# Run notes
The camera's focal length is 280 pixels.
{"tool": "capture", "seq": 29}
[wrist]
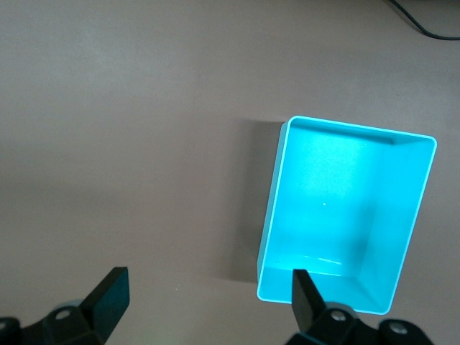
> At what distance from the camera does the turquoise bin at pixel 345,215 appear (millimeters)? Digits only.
562
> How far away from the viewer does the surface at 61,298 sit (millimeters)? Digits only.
593
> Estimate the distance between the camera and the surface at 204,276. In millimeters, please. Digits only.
587
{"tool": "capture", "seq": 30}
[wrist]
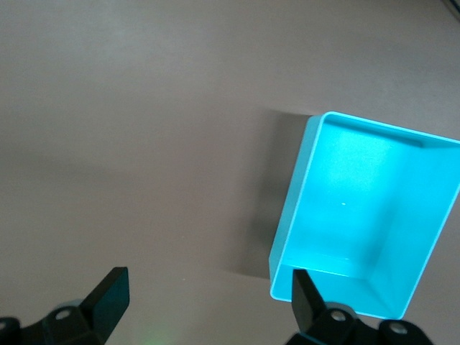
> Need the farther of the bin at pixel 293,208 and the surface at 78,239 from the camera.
surface at 78,239
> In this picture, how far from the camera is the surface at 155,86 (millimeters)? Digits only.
483
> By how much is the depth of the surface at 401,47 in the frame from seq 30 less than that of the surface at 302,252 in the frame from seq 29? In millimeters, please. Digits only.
106
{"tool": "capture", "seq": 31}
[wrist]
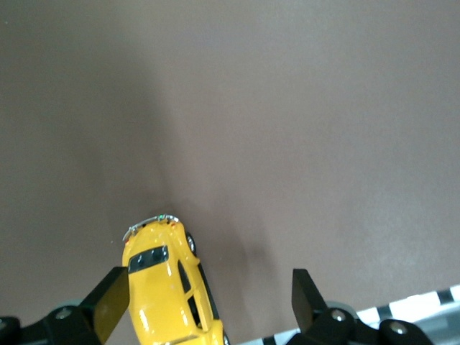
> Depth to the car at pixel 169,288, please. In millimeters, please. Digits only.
158
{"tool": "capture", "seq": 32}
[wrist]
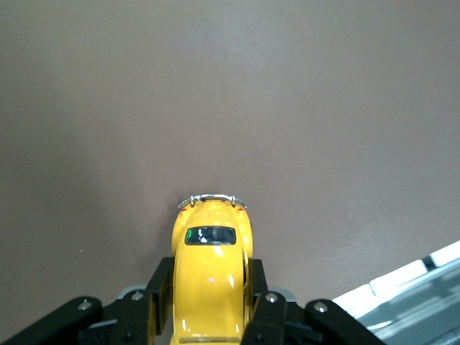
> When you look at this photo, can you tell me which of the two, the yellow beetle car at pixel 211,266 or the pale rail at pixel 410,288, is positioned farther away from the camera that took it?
pale rail
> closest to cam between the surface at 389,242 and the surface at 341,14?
surface at 389,242
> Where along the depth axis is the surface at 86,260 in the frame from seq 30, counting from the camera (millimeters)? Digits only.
566
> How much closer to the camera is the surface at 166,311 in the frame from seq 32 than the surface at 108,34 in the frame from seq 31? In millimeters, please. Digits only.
73
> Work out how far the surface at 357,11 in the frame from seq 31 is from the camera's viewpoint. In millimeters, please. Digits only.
194
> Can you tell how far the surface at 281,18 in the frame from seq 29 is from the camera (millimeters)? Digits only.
493
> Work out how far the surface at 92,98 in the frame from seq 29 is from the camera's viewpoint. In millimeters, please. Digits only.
515
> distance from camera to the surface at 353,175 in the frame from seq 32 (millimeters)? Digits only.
189
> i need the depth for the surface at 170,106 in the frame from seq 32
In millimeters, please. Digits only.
199
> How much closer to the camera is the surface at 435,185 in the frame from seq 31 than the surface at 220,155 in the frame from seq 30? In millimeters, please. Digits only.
332
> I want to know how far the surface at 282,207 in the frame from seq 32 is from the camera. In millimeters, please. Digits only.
185
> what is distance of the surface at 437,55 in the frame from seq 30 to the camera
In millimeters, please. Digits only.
474
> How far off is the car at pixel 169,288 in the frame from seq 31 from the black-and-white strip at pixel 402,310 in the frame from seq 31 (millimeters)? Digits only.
150
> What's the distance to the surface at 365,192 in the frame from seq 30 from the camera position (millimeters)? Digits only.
533
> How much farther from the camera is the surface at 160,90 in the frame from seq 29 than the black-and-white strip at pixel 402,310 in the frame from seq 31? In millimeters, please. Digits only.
334
